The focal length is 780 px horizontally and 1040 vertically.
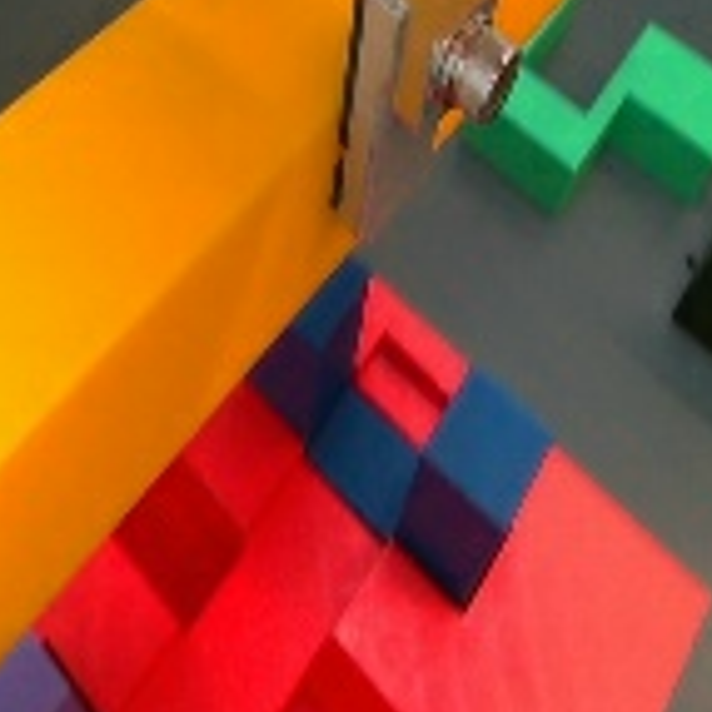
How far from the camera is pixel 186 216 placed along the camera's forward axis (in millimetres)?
123

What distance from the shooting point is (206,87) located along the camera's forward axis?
5.35 inches

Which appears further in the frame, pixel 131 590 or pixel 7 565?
pixel 131 590

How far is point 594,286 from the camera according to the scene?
415 millimetres

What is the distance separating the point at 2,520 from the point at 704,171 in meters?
0.399

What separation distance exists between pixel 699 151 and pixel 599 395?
113 mm

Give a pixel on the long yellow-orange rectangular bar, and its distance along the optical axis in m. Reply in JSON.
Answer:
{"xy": [42, 316], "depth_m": 0.112}

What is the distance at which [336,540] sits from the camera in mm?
301

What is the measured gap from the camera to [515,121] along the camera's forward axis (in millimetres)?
411

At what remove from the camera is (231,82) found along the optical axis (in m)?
0.137

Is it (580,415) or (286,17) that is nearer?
(286,17)

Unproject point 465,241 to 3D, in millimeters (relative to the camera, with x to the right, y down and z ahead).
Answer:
(56, -45, 415)

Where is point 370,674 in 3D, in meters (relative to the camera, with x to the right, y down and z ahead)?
(0.004, 0.080, 0.275)

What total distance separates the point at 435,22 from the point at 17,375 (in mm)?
74

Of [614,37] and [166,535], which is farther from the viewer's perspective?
[614,37]

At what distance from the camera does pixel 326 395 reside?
0.965 ft

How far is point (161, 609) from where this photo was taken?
272 mm

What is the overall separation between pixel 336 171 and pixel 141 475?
2.19 inches
